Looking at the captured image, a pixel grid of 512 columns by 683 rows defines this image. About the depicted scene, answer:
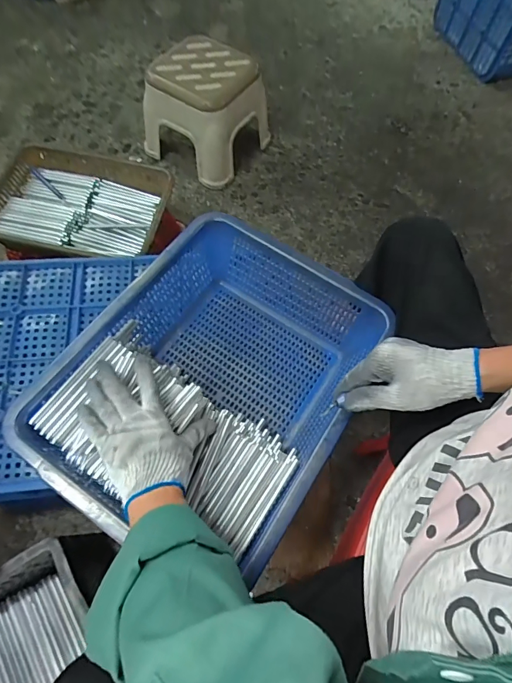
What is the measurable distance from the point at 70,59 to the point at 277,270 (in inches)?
54.60

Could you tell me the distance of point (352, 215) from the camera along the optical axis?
3.558ft

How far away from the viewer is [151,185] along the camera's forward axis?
92.0cm

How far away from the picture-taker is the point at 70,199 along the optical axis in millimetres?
908

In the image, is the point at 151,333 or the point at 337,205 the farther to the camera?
the point at 337,205

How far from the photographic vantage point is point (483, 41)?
1.26 meters

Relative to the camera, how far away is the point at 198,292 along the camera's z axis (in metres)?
0.69

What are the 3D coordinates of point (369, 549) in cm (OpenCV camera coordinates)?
(11.1, 20.2, 38.9)

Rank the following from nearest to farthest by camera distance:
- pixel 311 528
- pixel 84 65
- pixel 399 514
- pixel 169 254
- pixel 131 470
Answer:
pixel 399 514 < pixel 131 470 < pixel 169 254 < pixel 311 528 < pixel 84 65

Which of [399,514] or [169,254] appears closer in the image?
[399,514]

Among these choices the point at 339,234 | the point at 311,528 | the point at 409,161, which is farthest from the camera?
the point at 409,161

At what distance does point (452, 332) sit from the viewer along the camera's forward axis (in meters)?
0.49

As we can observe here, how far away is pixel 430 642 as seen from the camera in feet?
0.69

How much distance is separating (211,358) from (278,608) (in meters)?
0.46

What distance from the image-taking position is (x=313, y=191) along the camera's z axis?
1147mm

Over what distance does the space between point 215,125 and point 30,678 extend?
1157mm

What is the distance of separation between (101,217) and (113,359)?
0.51 meters

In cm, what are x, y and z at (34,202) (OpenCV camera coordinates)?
(-49.6, -31.2, 89.6)

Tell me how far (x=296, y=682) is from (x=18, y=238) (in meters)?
0.91

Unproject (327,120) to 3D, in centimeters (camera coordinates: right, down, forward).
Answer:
(22.6, -70.4, 127.2)

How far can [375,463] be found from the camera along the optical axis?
0.81 m

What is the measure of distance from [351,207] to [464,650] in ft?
3.52

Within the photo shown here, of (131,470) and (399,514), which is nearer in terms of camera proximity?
(399,514)
